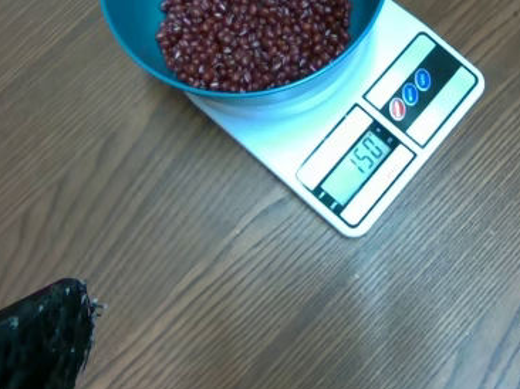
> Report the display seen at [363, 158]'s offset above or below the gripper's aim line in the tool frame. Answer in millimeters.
Down by 75 mm.
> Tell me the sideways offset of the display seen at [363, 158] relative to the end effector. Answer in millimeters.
Right by 33 mm.
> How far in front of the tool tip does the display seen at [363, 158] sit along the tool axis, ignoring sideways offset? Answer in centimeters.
Around 20.7 cm.
